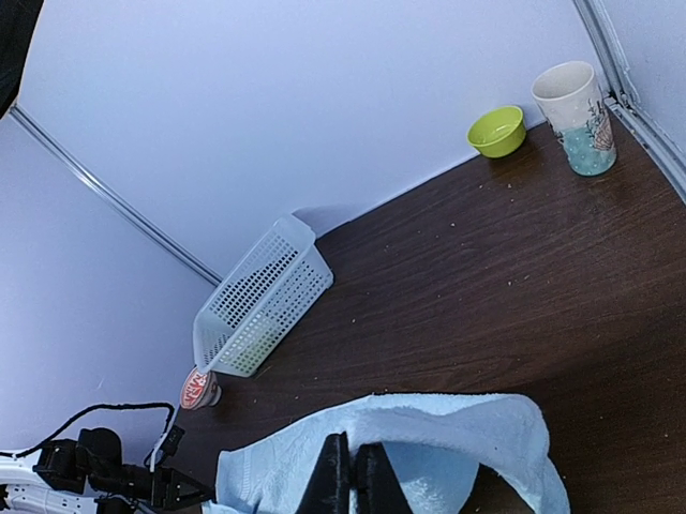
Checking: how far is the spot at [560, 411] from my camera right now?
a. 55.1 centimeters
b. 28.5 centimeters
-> b.
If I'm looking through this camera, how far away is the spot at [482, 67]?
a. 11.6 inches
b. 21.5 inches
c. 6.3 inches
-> b.
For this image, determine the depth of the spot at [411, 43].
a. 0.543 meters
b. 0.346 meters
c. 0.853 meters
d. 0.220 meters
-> a.
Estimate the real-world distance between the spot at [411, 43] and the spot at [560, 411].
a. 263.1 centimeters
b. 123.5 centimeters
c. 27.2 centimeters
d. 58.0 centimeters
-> d.
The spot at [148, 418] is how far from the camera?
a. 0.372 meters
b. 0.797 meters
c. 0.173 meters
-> b.
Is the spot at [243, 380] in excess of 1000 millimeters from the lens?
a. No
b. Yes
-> a.
